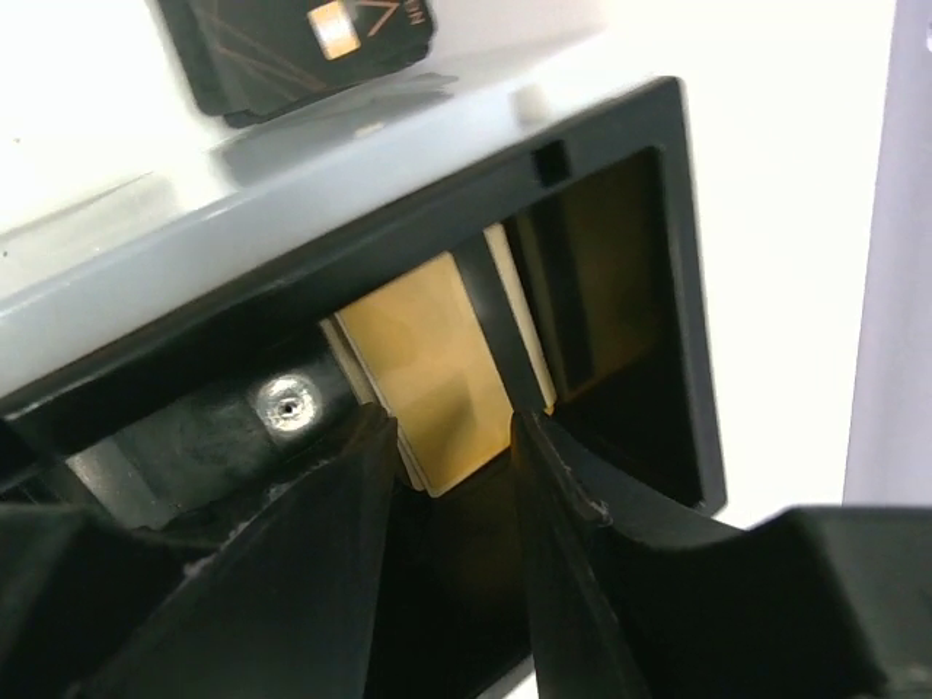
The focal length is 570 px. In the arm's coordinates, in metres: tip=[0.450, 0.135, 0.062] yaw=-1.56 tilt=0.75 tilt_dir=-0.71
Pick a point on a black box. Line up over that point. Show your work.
Black box: pixel (685, 291)
Spot straight below the gripper: (412, 393)
Gap right in the image ~ 0.035 m
Gap up in the image ~ 0.039 m
Image right, in the arm's axes = (cos(yaw), sin(yaw)) = (cos(-1.56), sin(-1.56)) = (0.011, -1.000)
Image up, in the arm's axes = (-sin(yaw), cos(yaw)) = (1.000, 0.011)
Move = gap right * image right + gap up * image up = 0.035 * (0.011, -1.000) + 0.039 * (1.000, 0.011) = (0.039, -0.035) m
New position = tip + move = (0.450, 0.135) + (0.039, -0.035) = (0.489, 0.100) m
Distance to move = sqrt(0.039**2 + (-0.035)**2) = 0.052 m
Lined up before the move (within 0.02 m)? 0.052 >= 0.02, so no
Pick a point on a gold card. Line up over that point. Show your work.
Gold card: pixel (430, 350)
Spot straight below the gripper: (412, 393)
Gap right in the image ~ 0.005 m
Gap up in the image ~ 0.013 m
Image right, in the arm's axes = (cos(yaw), sin(yaw)) = (cos(-1.56), sin(-1.56)) = (0.011, -1.000)
Image up, in the arm's axes = (-sin(yaw), cos(yaw)) = (1.000, 0.011)
Move = gap right * image right + gap up * image up = 0.005 * (0.011, -1.000) + 0.013 * (1.000, 0.011) = (0.013, -0.005) m
New position = tip + move = (0.450, 0.135) + (0.013, -0.005) = (0.463, 0.130) m
Distance to move = sqrt(0.013**2 + (-0.005)**2) = 0.014 m
Lined up before the move (within 0.02 m)? 0.014 < 0.02, so yes
